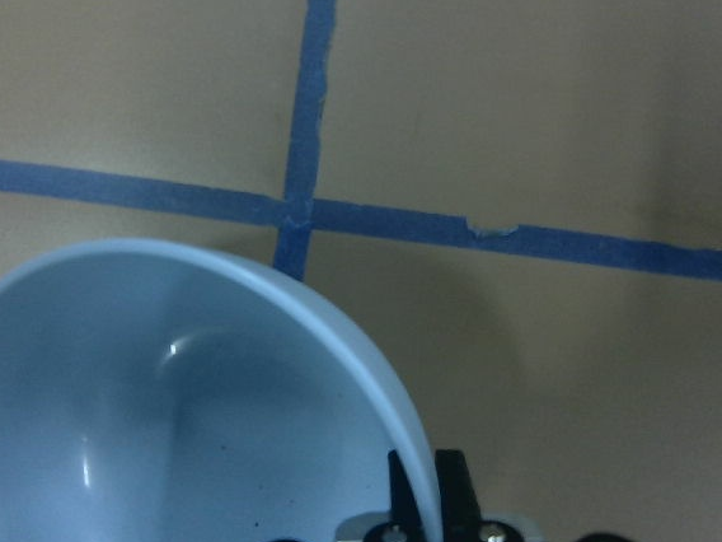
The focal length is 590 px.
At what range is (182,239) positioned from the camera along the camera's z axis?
19.1 cm

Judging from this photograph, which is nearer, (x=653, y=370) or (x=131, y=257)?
(x=131, y=257)

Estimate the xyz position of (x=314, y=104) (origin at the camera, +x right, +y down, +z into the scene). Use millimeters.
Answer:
(-15, -52, 187)

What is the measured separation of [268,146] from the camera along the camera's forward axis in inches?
7.41

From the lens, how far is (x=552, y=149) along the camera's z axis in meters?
0.18

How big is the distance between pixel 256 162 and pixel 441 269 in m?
0.07

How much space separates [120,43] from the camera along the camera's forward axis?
0.19 m

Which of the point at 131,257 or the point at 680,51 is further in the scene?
the point at 680,51

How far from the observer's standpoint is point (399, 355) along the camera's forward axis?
19.0cm

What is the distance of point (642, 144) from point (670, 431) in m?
0.09

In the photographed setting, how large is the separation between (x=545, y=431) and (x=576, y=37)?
0.412ft

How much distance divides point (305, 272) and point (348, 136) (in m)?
0.04

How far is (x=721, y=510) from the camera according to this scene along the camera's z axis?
0.19m

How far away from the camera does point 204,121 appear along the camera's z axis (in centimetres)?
18.9

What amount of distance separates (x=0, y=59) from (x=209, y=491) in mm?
151

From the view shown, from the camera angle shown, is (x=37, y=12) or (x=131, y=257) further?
(x=37, y=12)

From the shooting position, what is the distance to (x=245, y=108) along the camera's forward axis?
0.617ft

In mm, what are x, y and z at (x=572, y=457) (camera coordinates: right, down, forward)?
(69, 61, 190)

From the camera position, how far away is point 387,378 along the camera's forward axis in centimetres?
16.7

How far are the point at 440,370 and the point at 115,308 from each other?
0.324 ft

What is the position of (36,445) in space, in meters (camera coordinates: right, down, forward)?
(-0.088, 0.048, 0.163)
